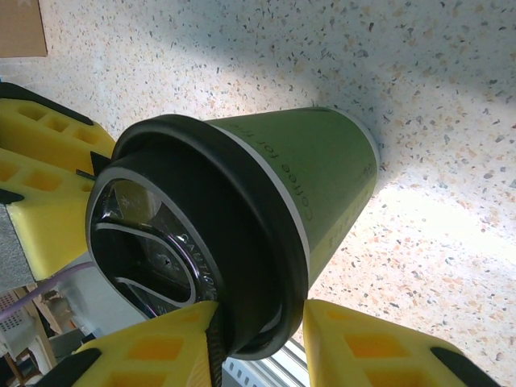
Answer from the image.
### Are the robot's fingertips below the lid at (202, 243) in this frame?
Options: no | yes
yes

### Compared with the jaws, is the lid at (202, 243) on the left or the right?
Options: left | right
left

